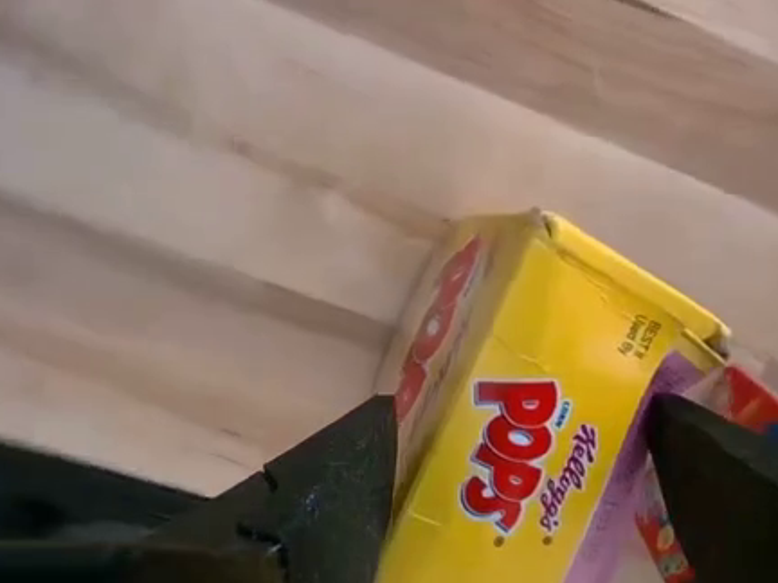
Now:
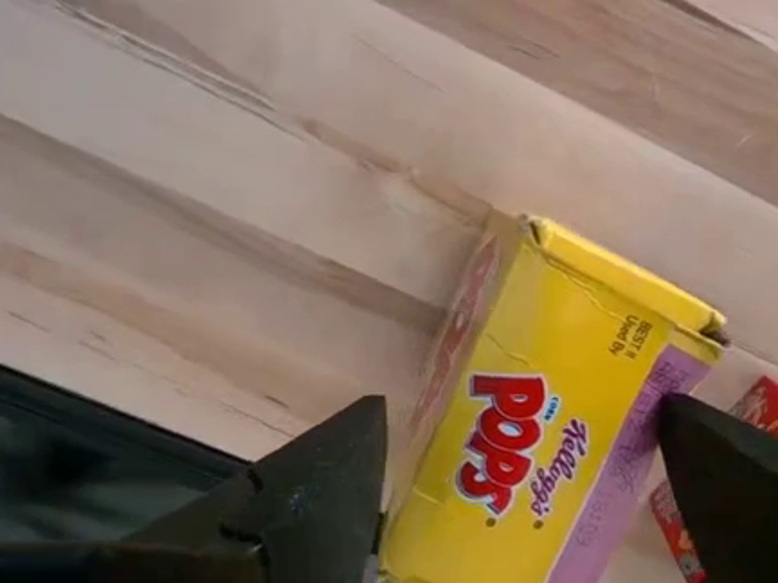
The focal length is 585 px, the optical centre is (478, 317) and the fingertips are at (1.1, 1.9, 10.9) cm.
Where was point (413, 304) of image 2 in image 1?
[362, 323]
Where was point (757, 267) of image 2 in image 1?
[712, 252]
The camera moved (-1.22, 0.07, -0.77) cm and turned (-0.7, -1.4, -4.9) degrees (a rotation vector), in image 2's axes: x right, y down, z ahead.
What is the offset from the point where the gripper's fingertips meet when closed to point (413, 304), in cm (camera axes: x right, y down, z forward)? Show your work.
Match in image 1: (362, 323)
Lens distortion: small
Without the rotation = (362, 323) rotated by (0.7, 1.4, 4.9) degrees = (377, 307)
Parallax in x = 377 - 413 = -36 px
Pixels from centre = 377 - 478 = -101 px
Depth = (focal length · move right - pixels from centre · move ahead) / parallax = (585 · (-1.22) - (-101) · (-0.77)) / (-36) = (-713.7 - 77.77) / (-36) = -791.47 / (-36) = 22.0 cm
Right of the camera = (x - centre x) · depth / focal length = (413 - 478) · 22.0 / 585 = -2.4 cm
Down from the camera = (y - centre y) · depth / focal length = (304 - 317) · 22.0 / 585 = -0.5 cm
From the fingertips = (right, down, depth) - fingertips = (-2.4, -0.5, 22.0) - (1.1, 1.9, 10.9) = (-3.5, -2.4, 11.1) cm
Between the fingers? no
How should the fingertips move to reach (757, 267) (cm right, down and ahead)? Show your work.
Match in image 1: (712, 252)
Lens distortion: small
Without the rotation = (712, 252) rotated by (0.7, 1.4, 4.9) degrees = (734, 265)
Parallax in x = 734 - 757 = -23 px
Pixels from centre = 734 - 478 = 256 px
Depth = (focal length · move right - pixels from centre · move ahead) / parallax = (585 · (-1.22) - 256 · (-0.77)) / (-23) = (-713.7 - (-197.12)) / (-23) = -516.58 / (-23) = 22.5 cm
Right of the camera = (x - centre x) · depth / focal length = (757 - 478) · 22.5 / 585 = 10.7 cm
Down from the camera = (y - centre y) · depth / focal length = (267 - 317) · 22.5 / 585 = -1.9 cm
From the fingertips = (right, down, depth) - fingertips = (10.7, -1.9, 22.5) - (1.1, 1.9, 10.9) = (9.6, -3.8, 11.6) cm
Between the fingers? no
